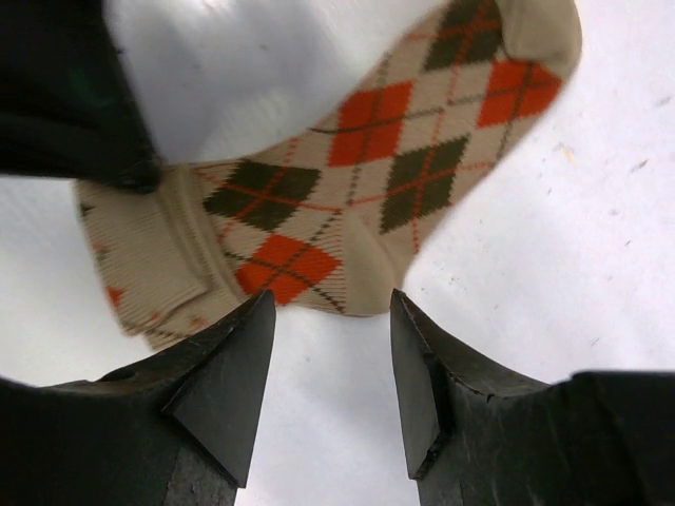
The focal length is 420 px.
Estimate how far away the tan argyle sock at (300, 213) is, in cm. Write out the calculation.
True size ~ 24.3 cm
Opposite edges: (113, 304), (560, 87)
Apparent size = sqrt((560 - 113)**2 + (304 - 87)**2) = 497 px
Distance = focal length * true size / apparent size = 420 * 24.3 / 497 = 20.5 cm
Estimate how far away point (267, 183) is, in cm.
19.7
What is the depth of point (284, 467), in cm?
22.2
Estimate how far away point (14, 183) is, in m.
0.18
